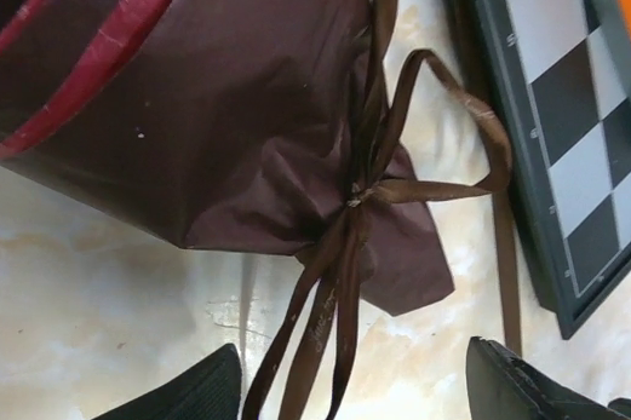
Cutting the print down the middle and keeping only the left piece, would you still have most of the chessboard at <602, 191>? No.
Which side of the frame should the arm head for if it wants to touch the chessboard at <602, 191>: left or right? Right.
